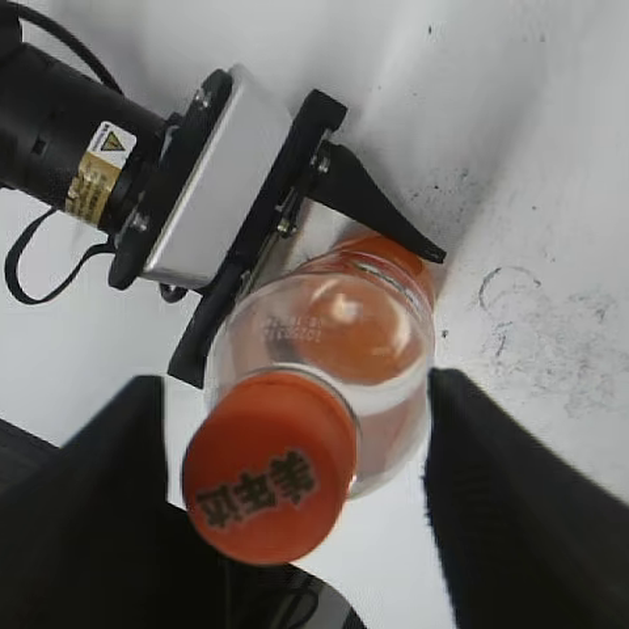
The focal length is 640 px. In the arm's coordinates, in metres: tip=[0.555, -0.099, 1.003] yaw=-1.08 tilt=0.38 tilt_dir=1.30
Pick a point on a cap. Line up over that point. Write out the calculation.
Cap: at (269, 468)
Where the gripper would land: (296, 424)
Offset right in the picture ~ 0.000 m
Offset up in the picture ~ 0.000 m
Picture right, in the arm's axes = (cos(yaw), sin(yaw)) = (cos(-1.08), sin(-1.08)) = (0.471, -0.882)
Picture up, in the arm's axes = (-sin(yaw), cos(yaw)) = (0.882, 0.471)
Move = offset right * picture right + offset up * picture up = 0.000 * (0.471, -0.882) + 0.000 * (0.882, 0.471) = (0.000, 0.000) m
New position = tip + move = (0.555, -0.099) + (0.000, 0.000) = (0.555, -0.099) m
Distance to move = sqrt(0.000**2 + 0.000**2) = 0.000 m
Lined up to begin with (within 0.02 m)? 0.000 < 0.02, so yes
